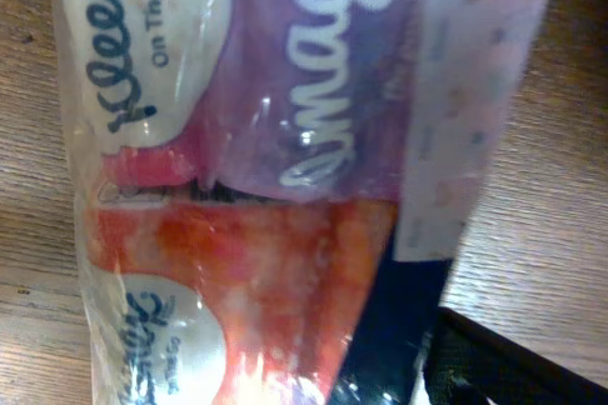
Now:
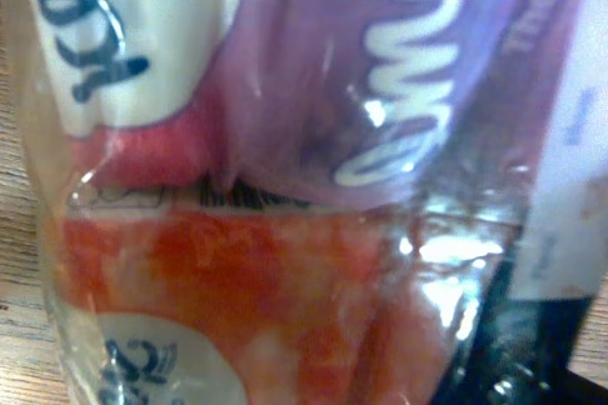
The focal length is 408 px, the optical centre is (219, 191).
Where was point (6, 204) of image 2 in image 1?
[31, 203]
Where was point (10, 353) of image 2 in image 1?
[30, 332]
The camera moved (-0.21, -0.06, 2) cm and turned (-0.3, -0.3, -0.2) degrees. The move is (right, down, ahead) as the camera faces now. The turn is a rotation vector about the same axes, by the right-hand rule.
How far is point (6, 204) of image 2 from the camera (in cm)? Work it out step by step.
Match in image 1: (31, 203)
Lens distortion: small
With the camera's turn undone = (31, 203) rotated by (0.3, 0.3, 0.2) degrees = (34, 200)
Parallax in x = 34 - 6 = 28 px
Pixels from centre = 34 - 219 = -185 px
Depth = (focal length · move right - pixels from centre · move ahead) / parallax = (408 · (-0.21) - (-185) · 2) / 28 = (-85.68 - (-370)) / 28 = 284.32 / 28 = 10.2 cm
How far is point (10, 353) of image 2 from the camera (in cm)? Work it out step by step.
Match in image 1: (30, 332)
Lens distortion: small
With the camera's turn undone = (30, 332) rotated by (0.3, 0.3, 0.2) degrees = (32, 329)
Parallax in y = 329 - 353 = -24 px
Pixels from centre = 329 - 191 = 138 px
Depth = (focal length · move down - pixels from centre · move ahead) / parallax = (408 · (-0.06) - 138 · 2) / (-24) = (-24.48 - 276) / (-24) = -300.48 / (-24) = 12.5 cm
